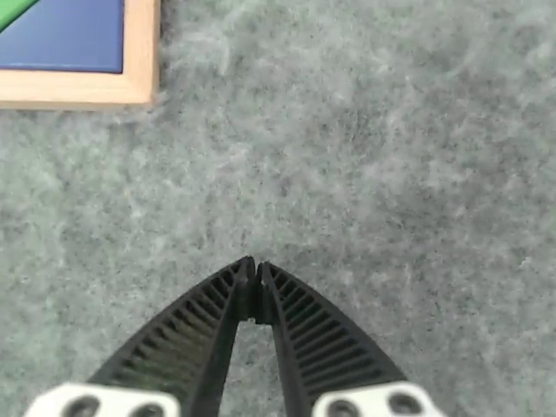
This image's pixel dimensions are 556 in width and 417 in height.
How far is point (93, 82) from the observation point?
125mm

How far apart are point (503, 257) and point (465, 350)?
3.6cm

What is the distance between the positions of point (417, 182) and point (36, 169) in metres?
0.131

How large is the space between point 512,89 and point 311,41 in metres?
0.077

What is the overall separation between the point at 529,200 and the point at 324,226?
77 millimetres

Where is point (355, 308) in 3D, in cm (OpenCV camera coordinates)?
(2.4, 3.5, 13.6)

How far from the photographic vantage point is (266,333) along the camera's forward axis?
133 millimetres

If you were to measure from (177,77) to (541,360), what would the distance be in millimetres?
164

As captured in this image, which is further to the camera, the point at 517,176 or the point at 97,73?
the point at 517,176

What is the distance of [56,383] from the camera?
126 mm

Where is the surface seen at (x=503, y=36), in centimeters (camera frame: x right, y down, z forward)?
(8.1, -6.5, 14.7)

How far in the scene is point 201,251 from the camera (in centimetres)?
13.3

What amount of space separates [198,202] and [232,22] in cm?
6.6

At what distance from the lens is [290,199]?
0.137m

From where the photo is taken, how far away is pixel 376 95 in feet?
0.469

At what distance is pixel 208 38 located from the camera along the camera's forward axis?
0.455ft

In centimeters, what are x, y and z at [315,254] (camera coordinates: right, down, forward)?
(1.0, 1.6, 13.6)

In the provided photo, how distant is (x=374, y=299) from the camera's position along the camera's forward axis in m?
0.137

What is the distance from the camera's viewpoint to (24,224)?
0.128m
